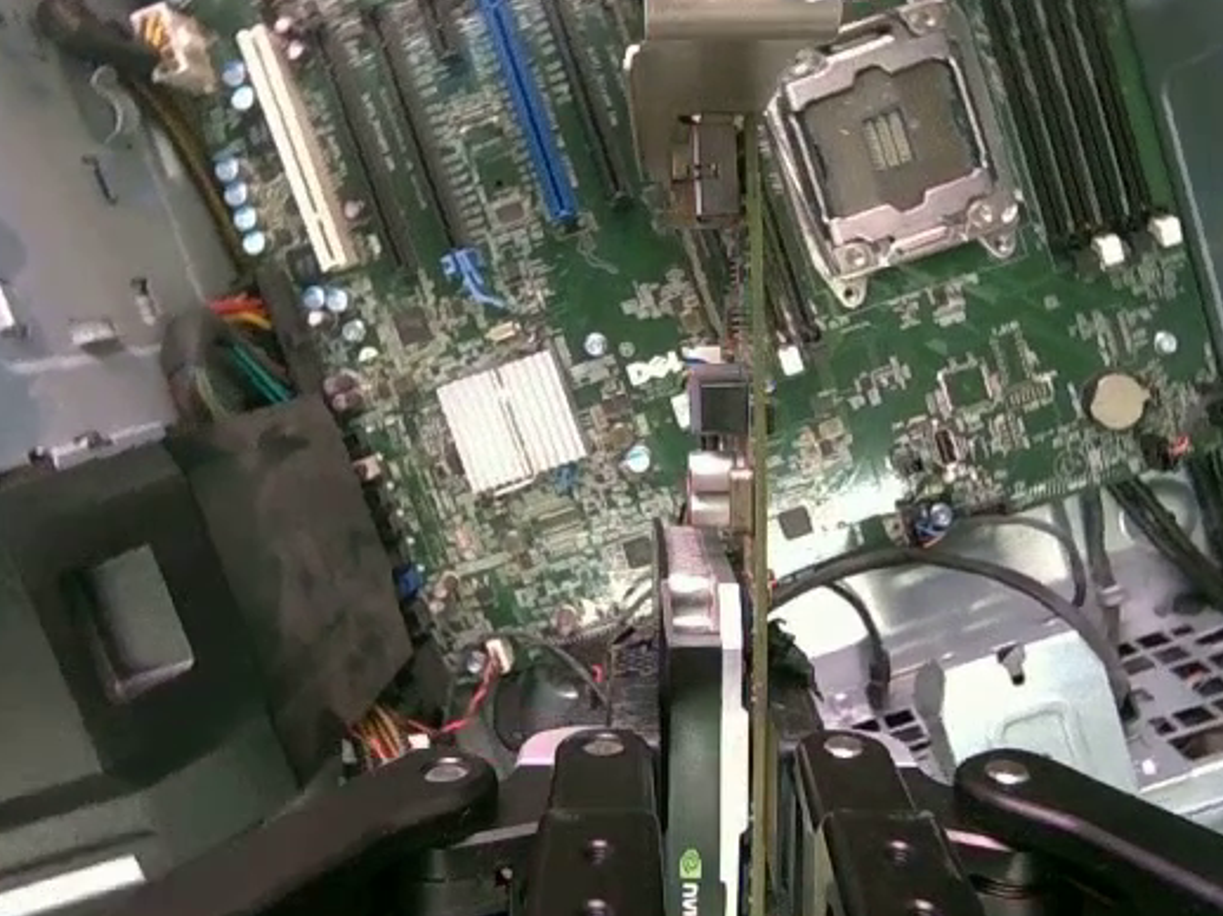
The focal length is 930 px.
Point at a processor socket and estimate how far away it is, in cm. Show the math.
Location: (886, 133)
Endpoints: (850, 26), (925, 253)
Span in the image = √((925 − 850)² + (253 − 26)²) = 239 px
Physical span ≈ 8.2 cm
Depth = focal length × physical span / span in the image = 930 × 8.2 / 239 = 31.9 cm
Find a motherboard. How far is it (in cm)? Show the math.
Location: (990, 331)
Endpoints: (291, 294), (1131, 63)
Span in the image = √((1131 − 291)² + (294 − 63)²) = 871 px
Physical span ≈ 30.8 cm
Depth = focal length × physical span / span in the image = 930 × 30.8 / 871 = 32.9 cm
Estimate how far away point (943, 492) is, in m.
0.341
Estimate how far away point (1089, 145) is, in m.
0.322
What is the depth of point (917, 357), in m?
0.335
